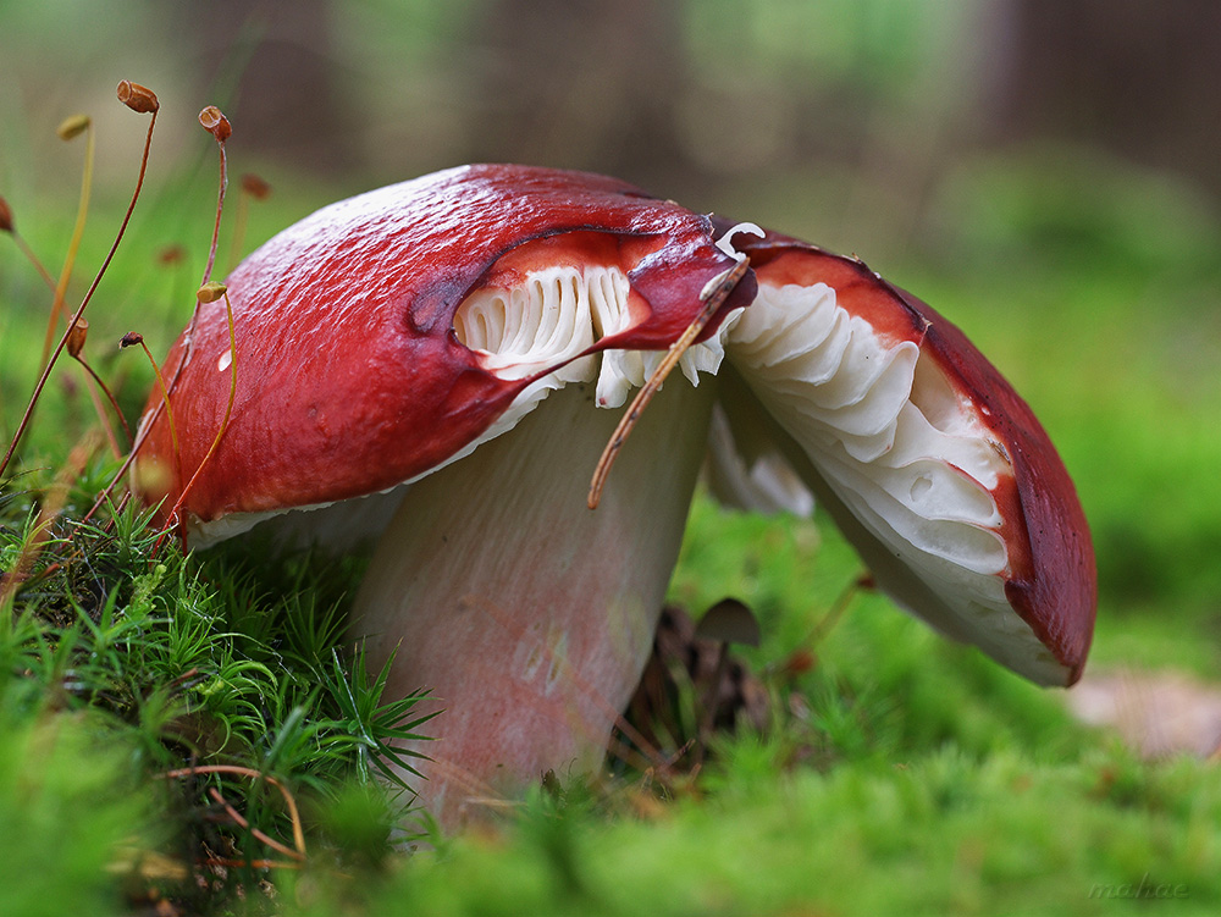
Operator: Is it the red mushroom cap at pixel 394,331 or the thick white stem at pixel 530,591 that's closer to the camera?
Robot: red mushroom cap
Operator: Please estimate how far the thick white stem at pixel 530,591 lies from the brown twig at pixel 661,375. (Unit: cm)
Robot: 3.2
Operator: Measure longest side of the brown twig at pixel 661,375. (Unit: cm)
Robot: 2.4
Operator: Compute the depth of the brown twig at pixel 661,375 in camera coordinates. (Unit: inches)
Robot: 4.3
